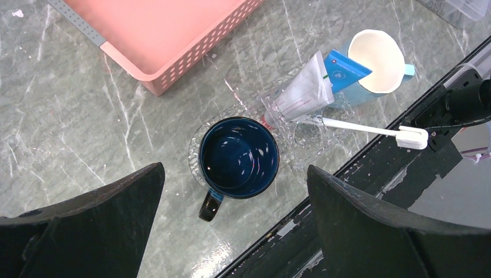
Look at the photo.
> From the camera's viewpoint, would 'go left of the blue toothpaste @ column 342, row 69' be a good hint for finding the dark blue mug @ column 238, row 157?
yes
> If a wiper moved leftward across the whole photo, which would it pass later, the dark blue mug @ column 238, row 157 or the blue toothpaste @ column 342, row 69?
the dark blue mug
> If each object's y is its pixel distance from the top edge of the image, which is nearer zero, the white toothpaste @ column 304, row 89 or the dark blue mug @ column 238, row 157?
the white toothpaste
